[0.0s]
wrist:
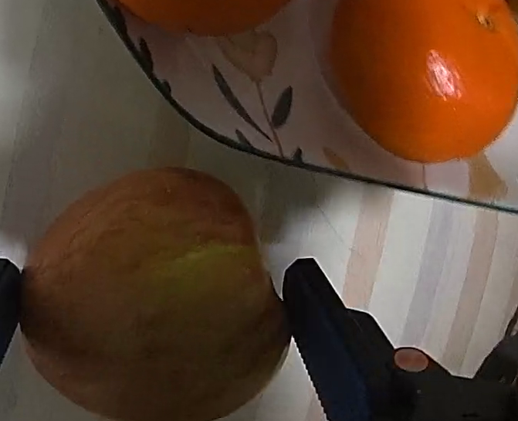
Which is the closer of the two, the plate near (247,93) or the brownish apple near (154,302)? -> The brownish apple.
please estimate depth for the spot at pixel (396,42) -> 11 cm.
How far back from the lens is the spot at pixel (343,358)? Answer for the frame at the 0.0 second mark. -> 9 cm.
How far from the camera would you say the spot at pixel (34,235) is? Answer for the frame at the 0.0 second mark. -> 13 cm.
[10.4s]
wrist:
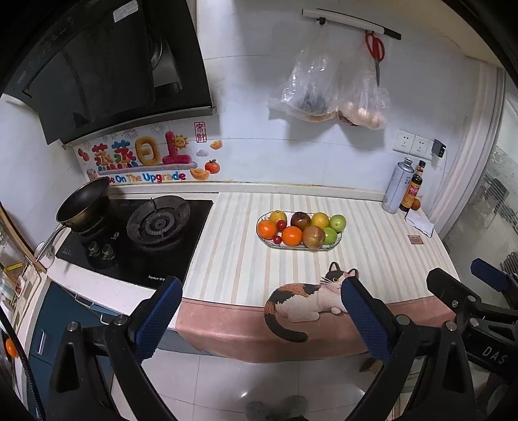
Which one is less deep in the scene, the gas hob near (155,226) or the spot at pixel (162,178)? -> The gas hob near (155,226).
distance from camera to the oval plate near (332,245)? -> 58 cm.
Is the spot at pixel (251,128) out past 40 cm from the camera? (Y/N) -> Y.
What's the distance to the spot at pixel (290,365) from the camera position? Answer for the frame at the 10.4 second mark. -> 93 cm.
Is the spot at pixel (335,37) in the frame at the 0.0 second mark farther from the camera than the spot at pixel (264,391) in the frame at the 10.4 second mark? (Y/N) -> N.
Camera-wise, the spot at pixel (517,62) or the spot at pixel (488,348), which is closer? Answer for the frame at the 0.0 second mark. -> The spot at pixel (517,62).
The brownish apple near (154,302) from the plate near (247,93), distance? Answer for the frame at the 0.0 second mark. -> 7 cm.
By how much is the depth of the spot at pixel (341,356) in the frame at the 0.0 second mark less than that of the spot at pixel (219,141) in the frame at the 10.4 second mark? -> 58 cm.
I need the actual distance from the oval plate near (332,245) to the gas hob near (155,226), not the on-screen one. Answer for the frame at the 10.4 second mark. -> 60 cm.
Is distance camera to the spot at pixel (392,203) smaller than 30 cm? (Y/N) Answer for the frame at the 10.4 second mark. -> N.
